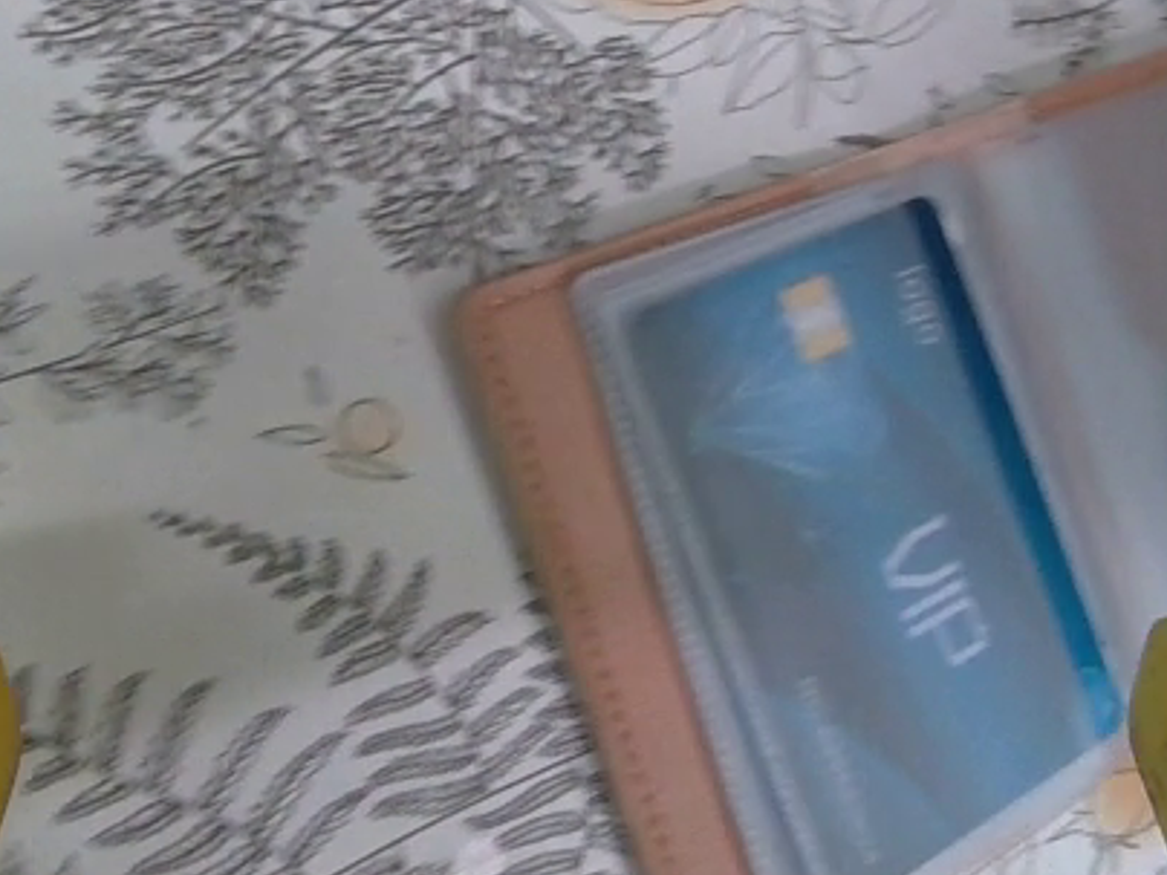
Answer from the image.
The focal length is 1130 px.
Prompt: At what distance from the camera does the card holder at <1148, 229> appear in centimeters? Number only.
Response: 18.5

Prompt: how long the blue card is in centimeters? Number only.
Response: 8.6

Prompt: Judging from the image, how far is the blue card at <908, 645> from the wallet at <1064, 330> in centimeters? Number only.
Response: 5.6

